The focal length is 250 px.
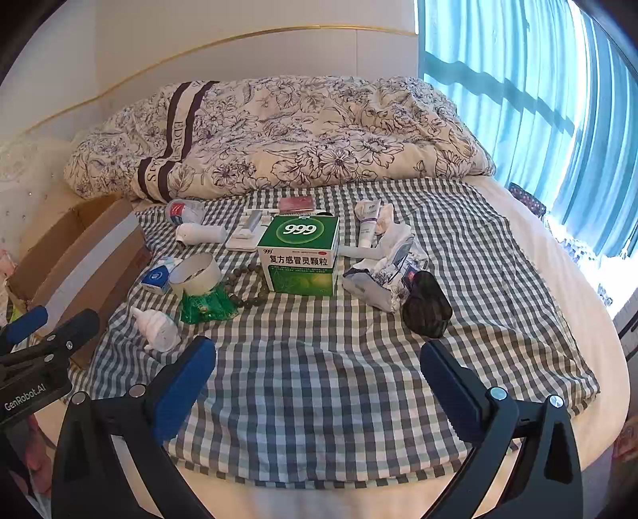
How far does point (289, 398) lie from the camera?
0.22 metres

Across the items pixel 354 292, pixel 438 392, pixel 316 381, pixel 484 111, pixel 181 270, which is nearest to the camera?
pixel 438 392

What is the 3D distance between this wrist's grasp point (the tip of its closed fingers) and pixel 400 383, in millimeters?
142

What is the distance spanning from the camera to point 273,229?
0.31m

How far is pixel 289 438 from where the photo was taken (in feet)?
0.62

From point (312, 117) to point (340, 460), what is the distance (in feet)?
2.63

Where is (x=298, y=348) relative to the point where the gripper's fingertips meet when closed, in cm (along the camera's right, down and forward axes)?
(-2.3, 5.2, 13.0)

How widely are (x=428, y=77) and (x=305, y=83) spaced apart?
0.86 metres

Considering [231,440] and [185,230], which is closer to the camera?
[231,440]

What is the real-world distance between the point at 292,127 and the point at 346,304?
57.6 cm

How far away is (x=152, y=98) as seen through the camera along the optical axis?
0.66 meters

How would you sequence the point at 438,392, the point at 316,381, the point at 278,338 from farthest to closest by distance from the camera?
the point at 278,338
the point at 316,381
the point at 438,392

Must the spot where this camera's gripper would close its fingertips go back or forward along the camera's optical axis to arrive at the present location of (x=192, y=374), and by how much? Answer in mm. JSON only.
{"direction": "back", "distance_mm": 50}

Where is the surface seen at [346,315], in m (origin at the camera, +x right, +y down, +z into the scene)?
(0.033, 0.059, 0.297)

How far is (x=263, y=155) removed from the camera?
0.55 meters

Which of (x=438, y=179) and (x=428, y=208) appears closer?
(x=428, y=208)

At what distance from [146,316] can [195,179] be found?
0.41 m

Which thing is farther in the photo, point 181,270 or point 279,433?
point 181,270

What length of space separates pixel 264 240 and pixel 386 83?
764mm

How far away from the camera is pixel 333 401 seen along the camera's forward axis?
0.21 metres

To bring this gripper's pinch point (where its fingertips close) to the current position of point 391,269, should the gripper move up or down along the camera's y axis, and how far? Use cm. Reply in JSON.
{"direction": "up", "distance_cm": 3.4}

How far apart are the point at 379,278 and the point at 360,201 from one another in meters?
0.23

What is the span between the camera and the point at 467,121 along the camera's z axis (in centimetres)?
114.3

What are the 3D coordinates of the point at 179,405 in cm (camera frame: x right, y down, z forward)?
(-4.8, 4.8, 6.5)

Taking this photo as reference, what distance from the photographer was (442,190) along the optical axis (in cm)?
51.1

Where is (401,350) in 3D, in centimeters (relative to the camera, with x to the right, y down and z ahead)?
(9.3, 9.3, 25.5)

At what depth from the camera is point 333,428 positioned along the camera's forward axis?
0.640ft
